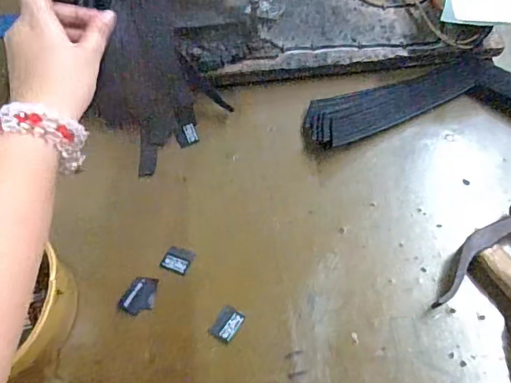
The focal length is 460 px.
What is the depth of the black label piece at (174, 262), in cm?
39.6
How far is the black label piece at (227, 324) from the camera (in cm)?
36.7
